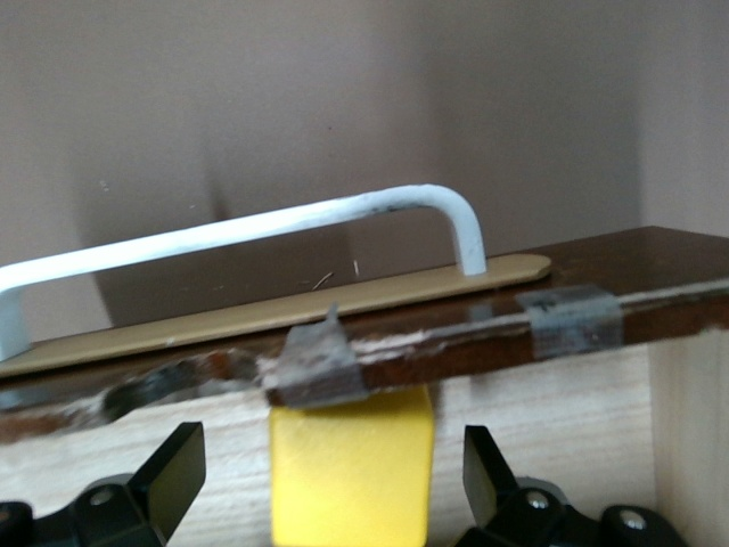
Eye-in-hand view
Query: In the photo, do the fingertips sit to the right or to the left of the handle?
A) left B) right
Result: B)
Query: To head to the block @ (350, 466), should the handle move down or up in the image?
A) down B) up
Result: A)
